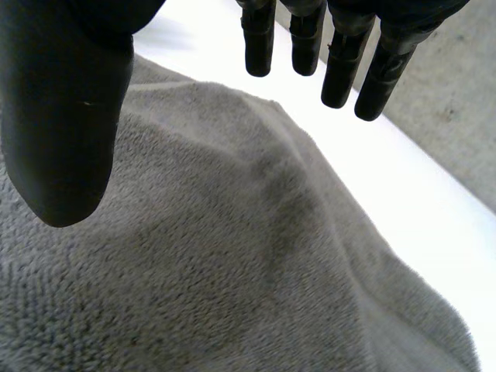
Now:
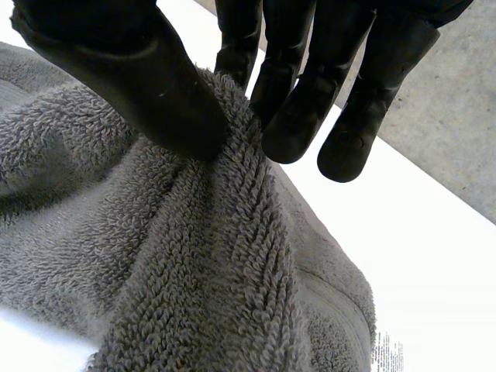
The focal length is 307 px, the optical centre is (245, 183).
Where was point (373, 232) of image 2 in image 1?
[424, 254]
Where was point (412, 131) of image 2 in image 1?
[461, 147]
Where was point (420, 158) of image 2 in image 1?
[466, 177]
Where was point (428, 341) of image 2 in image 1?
out of view
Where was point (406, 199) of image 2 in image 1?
[454, 220]
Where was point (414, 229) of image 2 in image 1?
[464, 255]
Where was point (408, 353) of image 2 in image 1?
out of view
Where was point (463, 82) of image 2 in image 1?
out of view
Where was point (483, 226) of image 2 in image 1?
out of view
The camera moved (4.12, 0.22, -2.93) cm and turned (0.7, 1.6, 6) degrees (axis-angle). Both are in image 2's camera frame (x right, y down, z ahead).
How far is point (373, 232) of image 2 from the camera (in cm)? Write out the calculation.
Same point in image 1: (424, 254)
Lens distortion: small
Corrected for the turn = (424, 254) rotated by (-0.7, -1.6, -6) degrees = (420, 238)
Shift in x = 420 - 373 = 47 px
Pixels from centre = 420 - 245 = 175 px
Depth = (focal length * move right - pixels from centre * move ahead) / shift = (307 * 4.12 - 175 * (-2.93)) / 47 = (1264.84 - (-512.75)) / 47 = 1777.59 / 47 = 37.8 cm
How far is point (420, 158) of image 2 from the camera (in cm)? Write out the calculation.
Same point in image 1: (466, 177)
Lens distortion: small
Corrected for the turn = (466, 177) rotated by (-0.7, -1.6, -6) degrees = (452, 159)
Shift in x = 452 - 420 = 32 px
Pixels from centre = 452 - 245 = 207 px
Depth = (focal length * move right - pixels from centre * move ahead) / shift = (307 * 4.12 - 207 * (-2.93)) / 32 = (1264.84 - (-606.51)) / 32 = 1871.35 / 32 = 58.5 cm
